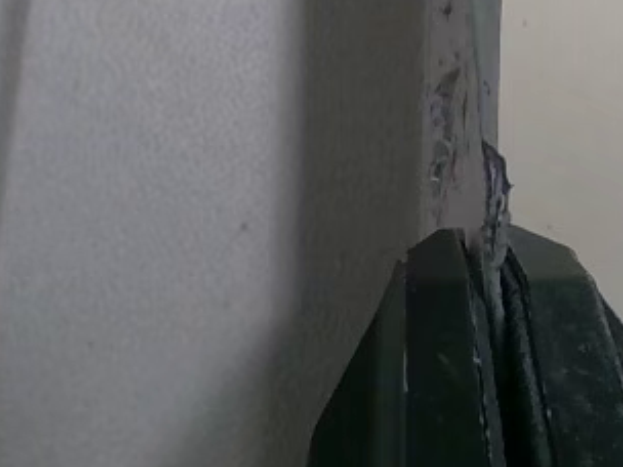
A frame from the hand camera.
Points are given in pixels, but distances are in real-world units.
Distance, the spot at pixel [9, 33] to the spot at pixel [552, 404]?

Approximately 9.5 cm.

Please report the distance between the lens and the spot at pixel [234, 220].

Approximately 11.3 cm.

Of the spot at pixel [476, 85] and the spot at pixel [558, 416], which has the smaller depth?

The spot at pixel [558, 416].

From where this photo was taken, how far away is the spot at pixel [552, 404]?

Approximately 6.4 cm.

Find the distance between the spot at pixel [9, 33] and the camera.

Approximately 12.1 cm.

How far away from the viewer does the spot at pixel [281, 306] sit?

Approximately 11.0 cm.

How far does the camera sit from the spot at pixel [60, 185]?

Approximately 11.5 cm.

